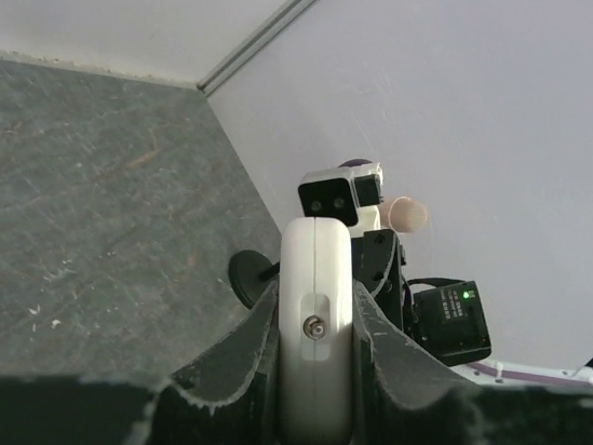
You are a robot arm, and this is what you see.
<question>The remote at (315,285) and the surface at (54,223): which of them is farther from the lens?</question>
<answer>The surface at (54,223).</answer>
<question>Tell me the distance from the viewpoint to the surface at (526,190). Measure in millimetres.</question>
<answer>763 millimetres.</answer>
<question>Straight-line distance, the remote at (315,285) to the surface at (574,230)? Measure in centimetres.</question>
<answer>77.6 centimetres.</answer>
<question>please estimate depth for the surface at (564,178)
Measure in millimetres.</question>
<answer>734 millimetres.</answer>
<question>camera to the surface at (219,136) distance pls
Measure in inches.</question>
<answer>37.2 inches.</answer>
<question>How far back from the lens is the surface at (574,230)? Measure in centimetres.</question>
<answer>73.7 centimetres.</answer>
